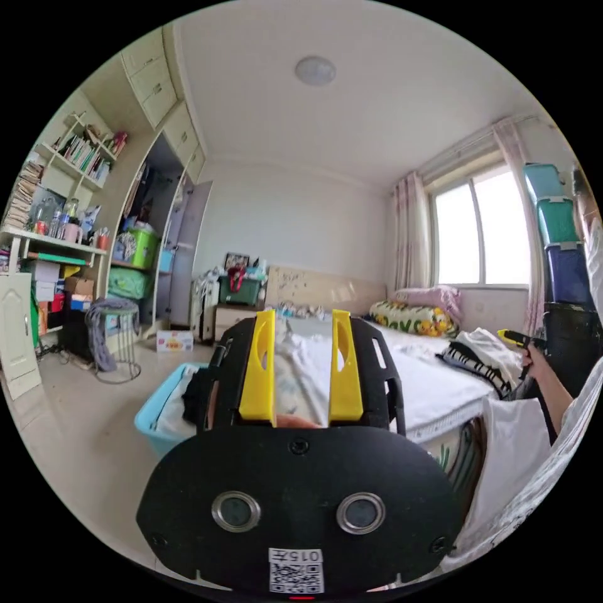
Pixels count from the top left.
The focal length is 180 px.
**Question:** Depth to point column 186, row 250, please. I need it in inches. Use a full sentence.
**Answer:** The camera is separated from point column 186, row 250 by 117.2 inches.

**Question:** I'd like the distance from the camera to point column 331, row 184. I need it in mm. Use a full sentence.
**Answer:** The estimated depth of point column 331, row 184 from the camera is 3644 millimeters.

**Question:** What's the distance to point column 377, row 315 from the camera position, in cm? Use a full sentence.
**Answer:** The range from the camera to point column 377, row 315 is 299.8 centimeters.

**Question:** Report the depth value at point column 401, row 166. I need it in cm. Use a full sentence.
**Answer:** The distance between the lens and point column 401, row 166 is 288.7 centimeters.

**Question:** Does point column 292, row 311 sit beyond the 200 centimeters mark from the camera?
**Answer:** yes

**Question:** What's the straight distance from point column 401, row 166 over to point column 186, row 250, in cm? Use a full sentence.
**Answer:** The vector from point column 401, row 166 to point column 186, row 250 has a length of 504.6 centimeters.

